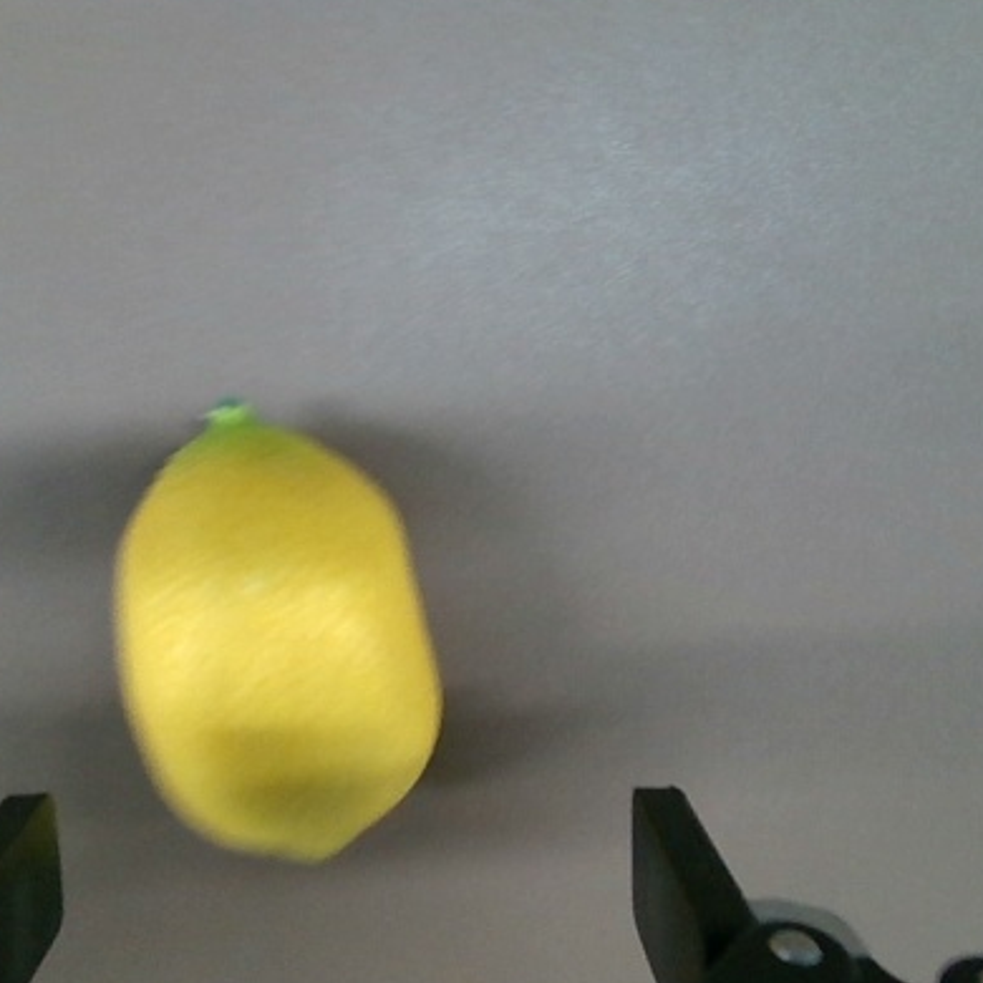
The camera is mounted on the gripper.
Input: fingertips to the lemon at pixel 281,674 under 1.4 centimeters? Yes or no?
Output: No
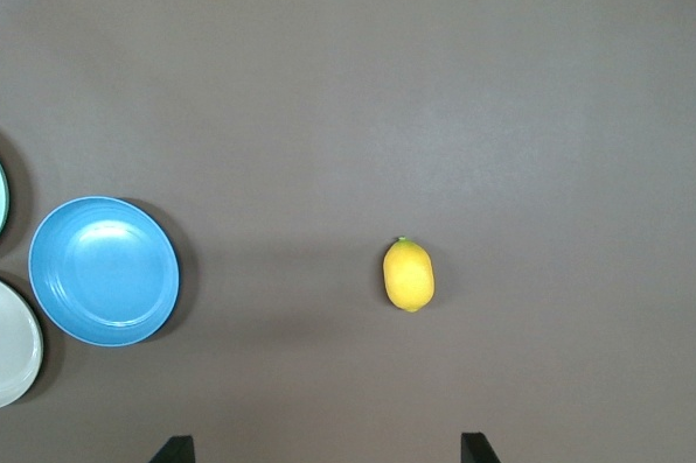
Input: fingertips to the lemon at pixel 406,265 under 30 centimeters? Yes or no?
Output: No
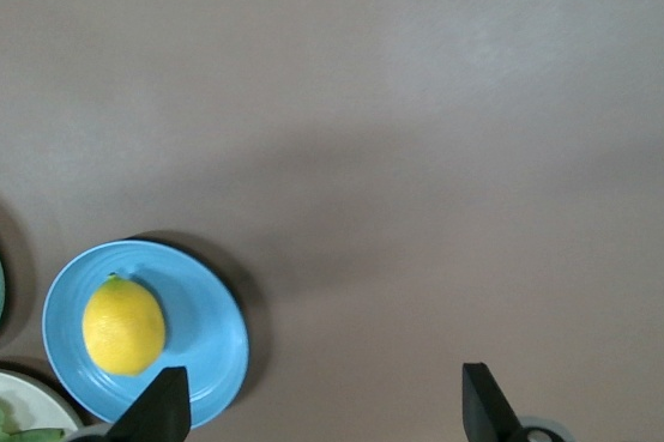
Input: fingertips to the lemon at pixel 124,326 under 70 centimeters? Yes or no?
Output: Yes
